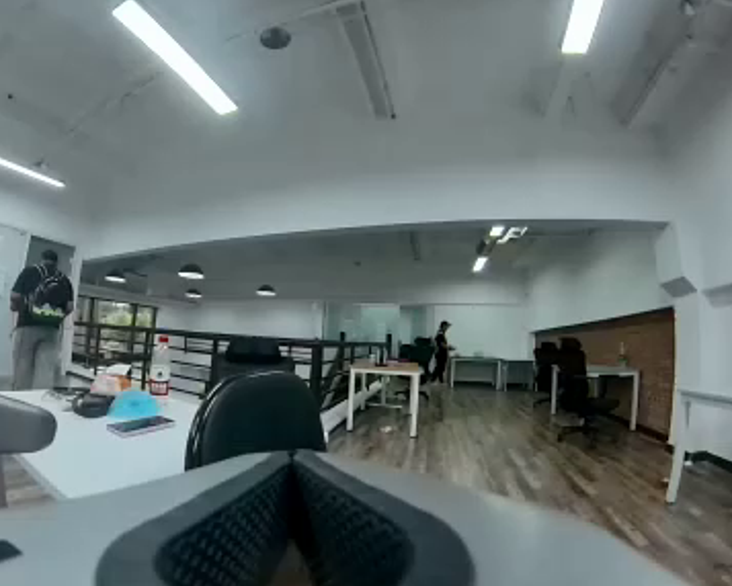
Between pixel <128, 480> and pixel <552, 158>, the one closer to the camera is pixel <128, 480>.
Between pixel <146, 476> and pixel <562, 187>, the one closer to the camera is pixel <146, 476>.
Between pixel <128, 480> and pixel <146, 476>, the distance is four centimetres.
